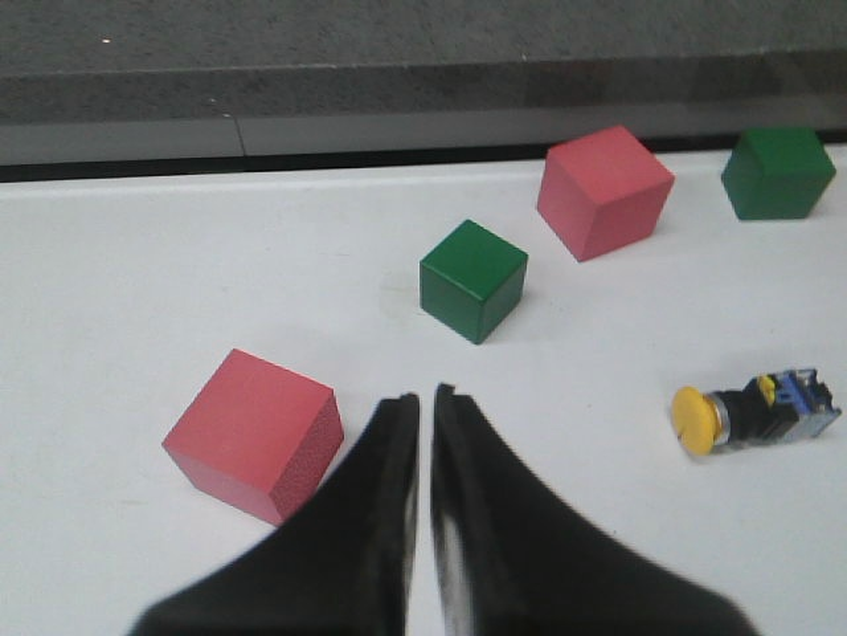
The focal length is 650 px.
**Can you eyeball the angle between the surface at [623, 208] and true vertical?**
About 0°

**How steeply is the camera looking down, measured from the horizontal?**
About 55°

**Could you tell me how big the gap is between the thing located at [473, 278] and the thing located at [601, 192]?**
About 5.4 centimetres

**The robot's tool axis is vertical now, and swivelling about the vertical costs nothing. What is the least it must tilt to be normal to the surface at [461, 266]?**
About 1°

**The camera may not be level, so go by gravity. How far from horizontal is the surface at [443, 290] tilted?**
About 88°

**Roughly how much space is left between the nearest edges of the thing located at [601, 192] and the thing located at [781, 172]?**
About 6.8 centimetres

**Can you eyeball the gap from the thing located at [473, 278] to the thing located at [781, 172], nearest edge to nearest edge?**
About 17.9 centimetres

